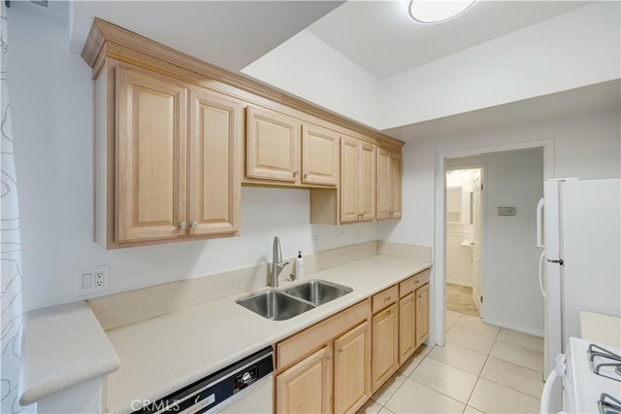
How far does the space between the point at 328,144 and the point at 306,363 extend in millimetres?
1473

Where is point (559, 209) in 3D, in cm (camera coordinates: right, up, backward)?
(165, -2, -175)

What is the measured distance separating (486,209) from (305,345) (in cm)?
320

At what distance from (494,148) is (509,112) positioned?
54 centimetres

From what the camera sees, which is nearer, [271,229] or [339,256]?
[271,229]

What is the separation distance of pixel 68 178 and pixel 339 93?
1768 millimetres

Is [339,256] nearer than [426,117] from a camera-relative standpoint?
No

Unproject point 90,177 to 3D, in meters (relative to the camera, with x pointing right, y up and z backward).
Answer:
(-1.05, 0.14, -1.27)

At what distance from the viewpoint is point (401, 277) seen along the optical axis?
2.25m

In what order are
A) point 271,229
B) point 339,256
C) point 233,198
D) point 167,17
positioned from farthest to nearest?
point 339,256 → point 271,229 → point 233,198 → point 167,17

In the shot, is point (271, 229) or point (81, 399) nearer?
point (81, 399)

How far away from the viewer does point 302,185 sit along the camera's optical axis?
184cm

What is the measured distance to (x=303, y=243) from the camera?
2.30 meters

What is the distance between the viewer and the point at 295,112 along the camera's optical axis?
1807 millimetres

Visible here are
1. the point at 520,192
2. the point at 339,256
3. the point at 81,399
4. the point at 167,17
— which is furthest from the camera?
the point at 520,192

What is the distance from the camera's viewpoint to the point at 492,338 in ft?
9.77

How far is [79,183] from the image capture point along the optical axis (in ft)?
4.07

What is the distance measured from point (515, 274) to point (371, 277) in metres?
2.25

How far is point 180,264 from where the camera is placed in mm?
1542

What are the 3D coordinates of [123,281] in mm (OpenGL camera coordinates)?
(-955, -380, -1351)

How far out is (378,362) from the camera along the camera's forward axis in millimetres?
2018

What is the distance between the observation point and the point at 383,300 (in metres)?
2.06

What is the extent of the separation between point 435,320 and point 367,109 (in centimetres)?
229
